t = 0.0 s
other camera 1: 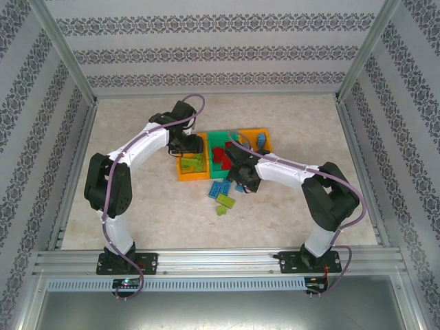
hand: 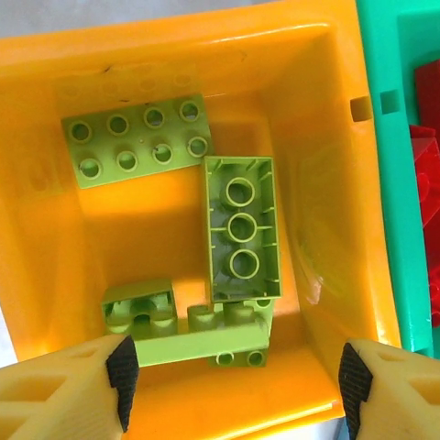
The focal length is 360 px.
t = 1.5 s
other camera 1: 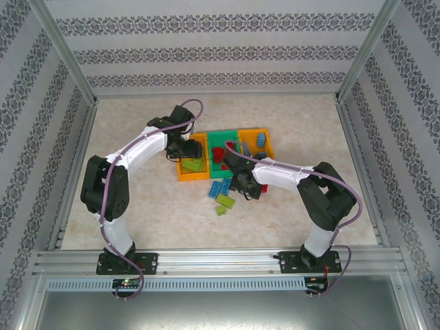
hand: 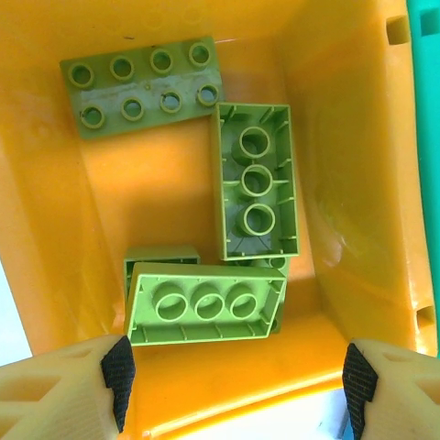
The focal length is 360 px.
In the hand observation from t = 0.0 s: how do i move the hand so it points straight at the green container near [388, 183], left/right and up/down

1.9 inches to the right, 1.3 inches up

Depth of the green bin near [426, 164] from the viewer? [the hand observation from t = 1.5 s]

4.3 inches

